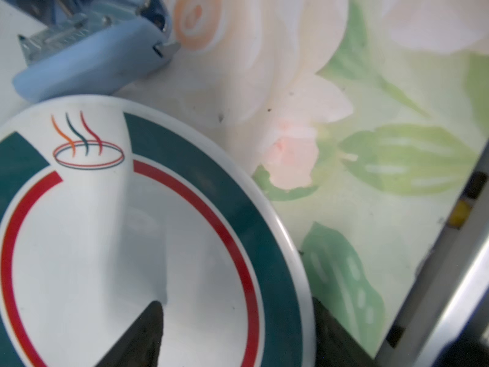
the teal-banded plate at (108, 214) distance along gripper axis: 0.018 metres
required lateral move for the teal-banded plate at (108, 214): left
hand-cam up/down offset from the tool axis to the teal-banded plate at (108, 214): up: 0.037 metres
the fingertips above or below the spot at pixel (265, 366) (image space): above
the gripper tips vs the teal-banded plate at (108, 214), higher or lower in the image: lower
